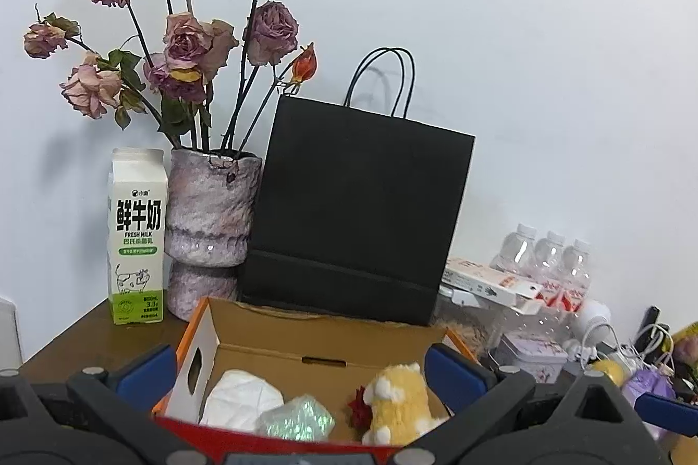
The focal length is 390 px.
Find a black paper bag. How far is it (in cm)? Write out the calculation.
Pixel: (359, 196)
Endpoints: (257, 196), (452, 236)
Size in pixels = √((452 - 257)² + (236 - 196)²) = 199 px
Physical size ≈ 24.9 cm
Distance = focal length × physical size / size in pixels = 390 × 24.9 / 199 = 48.8 cm
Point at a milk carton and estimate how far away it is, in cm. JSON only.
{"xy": [136, 177], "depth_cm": 44.9}
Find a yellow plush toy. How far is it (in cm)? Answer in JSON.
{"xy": [397, 394], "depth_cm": 32.8}
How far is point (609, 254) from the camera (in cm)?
55.3
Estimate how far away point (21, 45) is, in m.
0.552
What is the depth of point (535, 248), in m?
0.567
